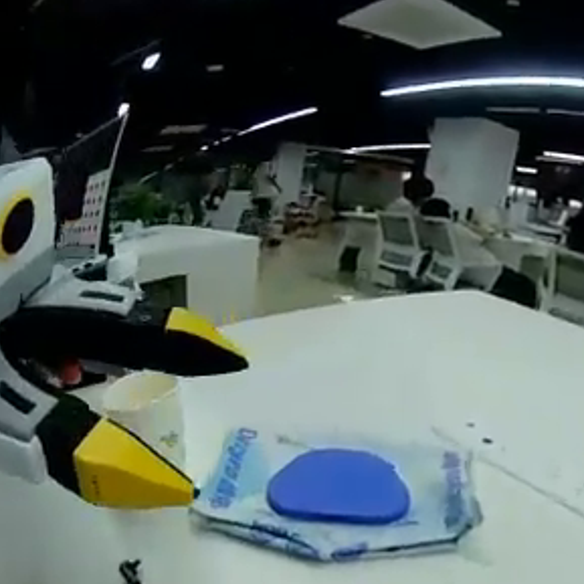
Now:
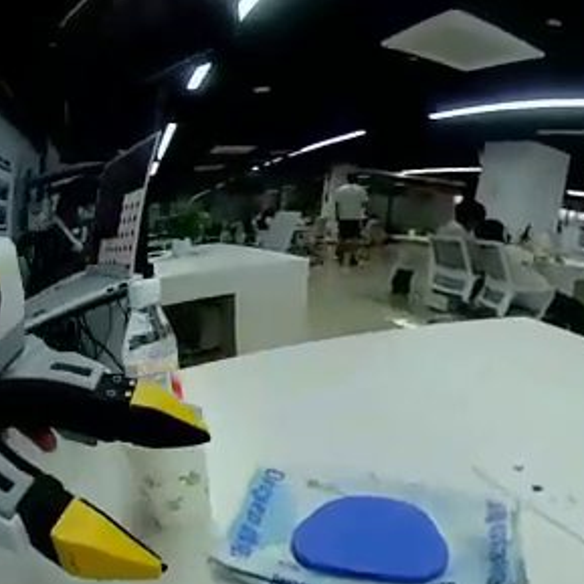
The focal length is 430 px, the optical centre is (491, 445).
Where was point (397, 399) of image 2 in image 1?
[353, 366]
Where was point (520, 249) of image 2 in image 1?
[465, 227]
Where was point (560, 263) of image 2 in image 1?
[508, 239]
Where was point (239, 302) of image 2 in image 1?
[191, 282]
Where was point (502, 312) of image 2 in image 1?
[449, 286]
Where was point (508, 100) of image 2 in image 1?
[461, 77]
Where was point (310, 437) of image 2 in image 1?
[274, 402]
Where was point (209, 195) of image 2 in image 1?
[157, 176]
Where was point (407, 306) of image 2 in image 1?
[354, 283]
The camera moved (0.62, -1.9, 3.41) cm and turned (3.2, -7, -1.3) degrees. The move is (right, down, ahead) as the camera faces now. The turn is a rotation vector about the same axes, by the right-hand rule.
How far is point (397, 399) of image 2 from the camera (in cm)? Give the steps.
Match in image 1: (353, 366)
Lens distortion: too large to triangulate
Estimated depth ≈ 52.8 cm
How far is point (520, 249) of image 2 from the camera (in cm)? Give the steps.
Match in image 1: (465, 227)
Lens distortion: too large to triangulate
Estimated depth ≈ 293.9 cm
